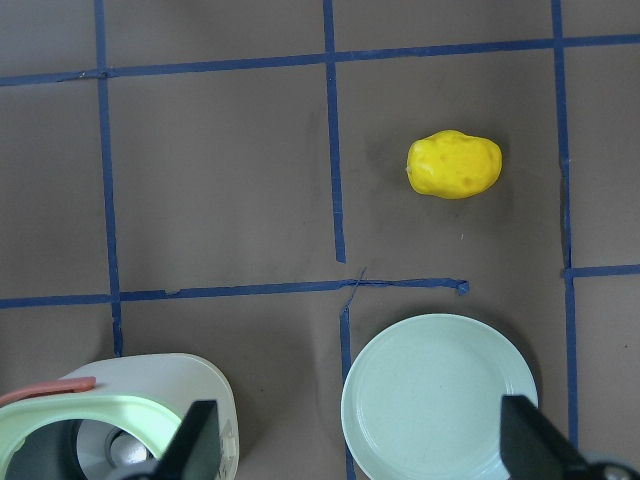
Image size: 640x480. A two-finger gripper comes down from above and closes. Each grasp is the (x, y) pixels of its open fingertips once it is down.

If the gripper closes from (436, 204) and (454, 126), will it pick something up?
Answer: Yes

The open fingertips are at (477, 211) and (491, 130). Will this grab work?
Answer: Yes

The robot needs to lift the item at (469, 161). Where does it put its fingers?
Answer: [[440, 208], [461, 124]]

